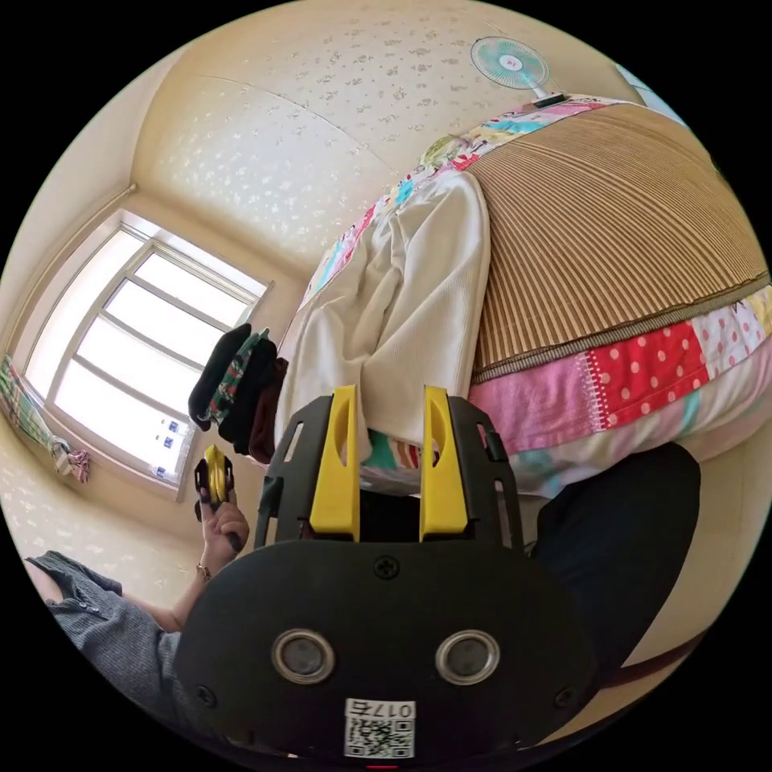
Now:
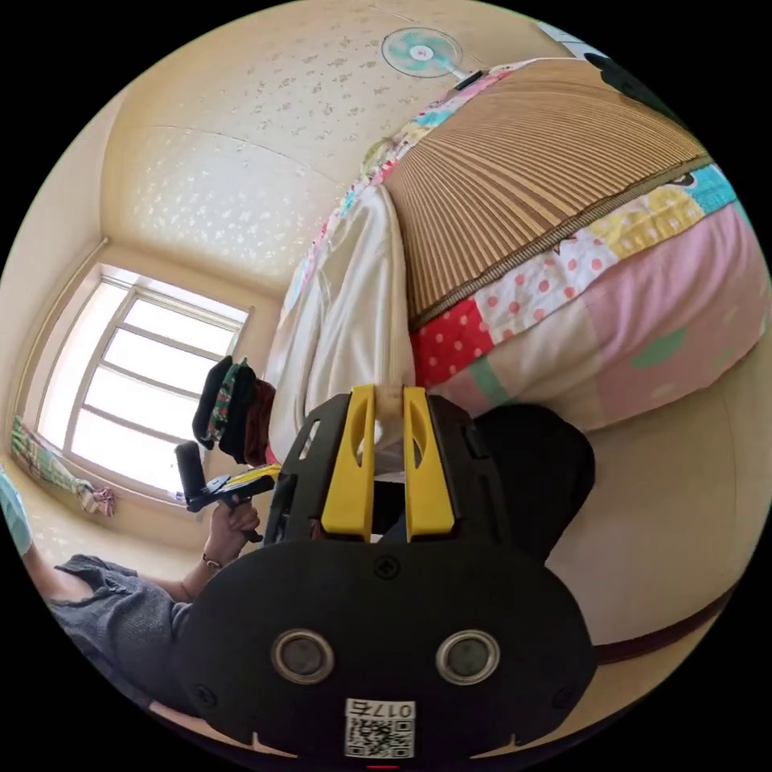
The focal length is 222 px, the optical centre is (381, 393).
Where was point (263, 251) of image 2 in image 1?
[296, 225]
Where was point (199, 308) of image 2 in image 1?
[217, 274]
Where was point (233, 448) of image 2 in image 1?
[236, 435]
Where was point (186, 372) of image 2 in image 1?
[189, 339]
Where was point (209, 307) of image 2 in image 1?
[228, 275]
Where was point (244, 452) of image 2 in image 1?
[249, 441]
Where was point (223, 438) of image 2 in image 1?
[225, 421]
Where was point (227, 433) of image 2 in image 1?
[232, 416]
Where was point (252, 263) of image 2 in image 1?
[282, 236]
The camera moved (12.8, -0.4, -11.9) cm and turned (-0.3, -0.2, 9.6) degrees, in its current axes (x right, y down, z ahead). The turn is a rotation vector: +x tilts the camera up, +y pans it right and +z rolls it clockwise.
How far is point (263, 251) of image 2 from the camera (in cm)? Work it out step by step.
Match in image 1: (296, 225)
Lens distortion: too large to triangulate
Estimated depth ≈ 162.5 cm
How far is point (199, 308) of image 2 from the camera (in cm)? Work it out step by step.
Match in image 1: (217, 274)
Lens distortion: too large to triangulate
Estimated depth ≈ 176.8 cm
